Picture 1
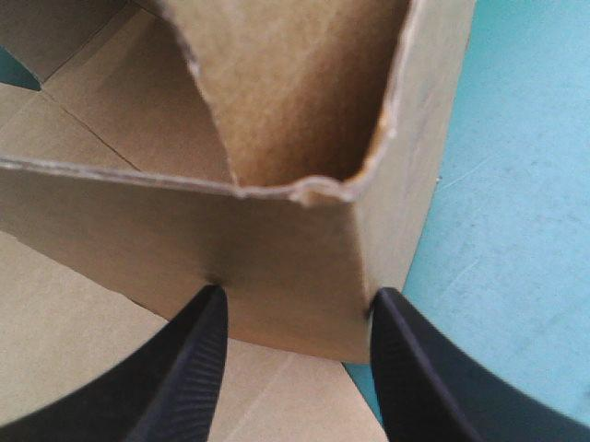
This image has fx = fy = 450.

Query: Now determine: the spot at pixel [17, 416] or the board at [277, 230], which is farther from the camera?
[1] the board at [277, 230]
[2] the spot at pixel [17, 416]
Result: 2
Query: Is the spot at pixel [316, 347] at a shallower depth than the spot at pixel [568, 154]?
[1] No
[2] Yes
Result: 2
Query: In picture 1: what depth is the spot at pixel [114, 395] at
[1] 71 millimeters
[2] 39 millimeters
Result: 1
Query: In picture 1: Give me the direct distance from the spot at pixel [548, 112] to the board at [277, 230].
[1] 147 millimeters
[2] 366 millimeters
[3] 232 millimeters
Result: 3
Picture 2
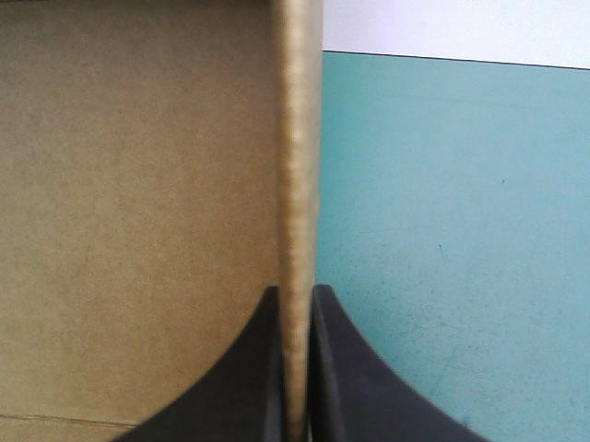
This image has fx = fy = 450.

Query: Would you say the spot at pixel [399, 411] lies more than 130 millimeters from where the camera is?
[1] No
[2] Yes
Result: 1
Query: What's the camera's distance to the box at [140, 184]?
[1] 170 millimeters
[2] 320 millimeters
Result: 1
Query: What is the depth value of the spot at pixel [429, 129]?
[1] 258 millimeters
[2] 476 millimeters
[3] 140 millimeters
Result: 2
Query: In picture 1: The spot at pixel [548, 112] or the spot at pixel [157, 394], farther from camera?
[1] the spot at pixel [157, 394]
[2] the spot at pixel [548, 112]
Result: 2
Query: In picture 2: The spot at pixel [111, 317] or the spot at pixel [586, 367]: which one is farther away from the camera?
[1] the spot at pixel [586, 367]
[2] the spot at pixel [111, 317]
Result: 1
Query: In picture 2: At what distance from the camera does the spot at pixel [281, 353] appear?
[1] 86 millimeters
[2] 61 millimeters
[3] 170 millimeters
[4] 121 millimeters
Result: 1
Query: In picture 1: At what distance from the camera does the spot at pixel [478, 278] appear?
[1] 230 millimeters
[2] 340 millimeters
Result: 1
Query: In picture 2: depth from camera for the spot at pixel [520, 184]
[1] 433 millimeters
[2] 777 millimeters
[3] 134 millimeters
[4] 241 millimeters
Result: 1
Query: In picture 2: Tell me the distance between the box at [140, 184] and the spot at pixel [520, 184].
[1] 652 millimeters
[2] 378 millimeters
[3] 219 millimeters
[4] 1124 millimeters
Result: 2
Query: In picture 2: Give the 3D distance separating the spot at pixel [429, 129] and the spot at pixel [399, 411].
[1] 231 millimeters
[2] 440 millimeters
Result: 2
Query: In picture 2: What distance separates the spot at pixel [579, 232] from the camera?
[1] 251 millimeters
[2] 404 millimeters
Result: 2
